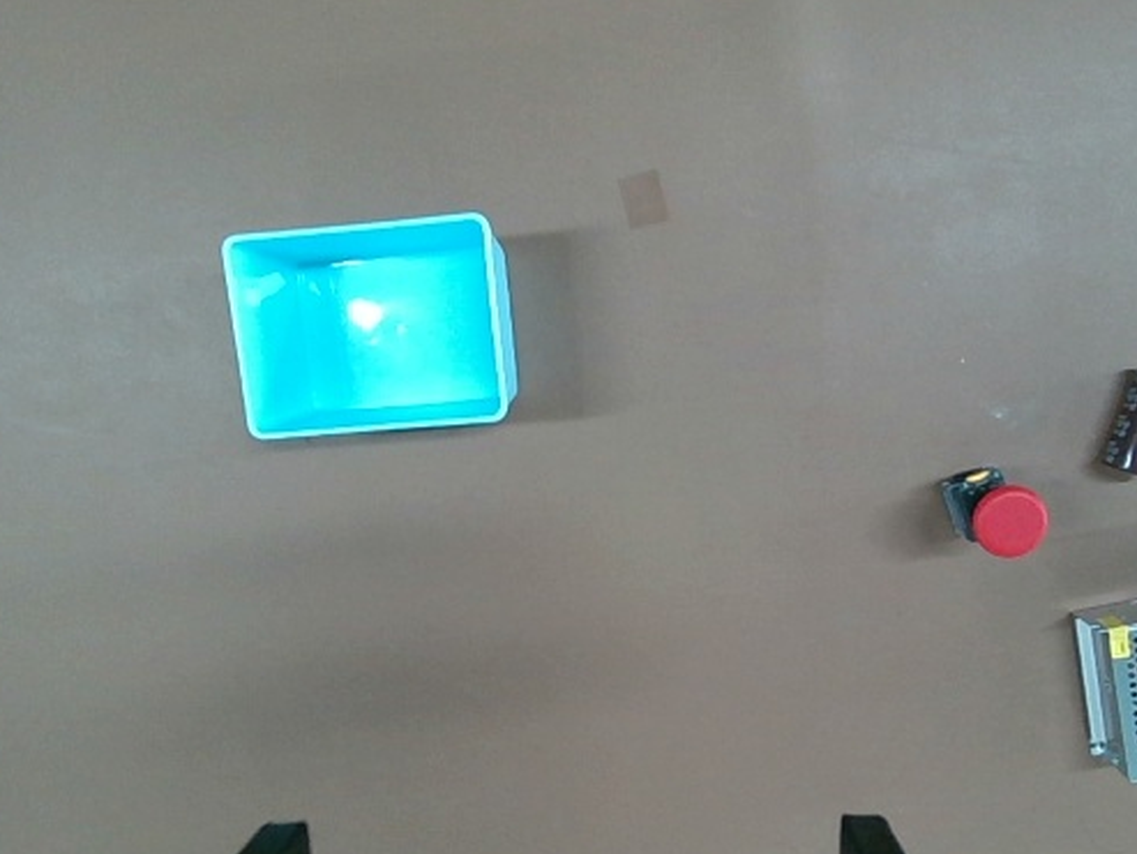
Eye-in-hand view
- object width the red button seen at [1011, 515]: 4 centimeters.
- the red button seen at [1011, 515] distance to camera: 47 centimeters.
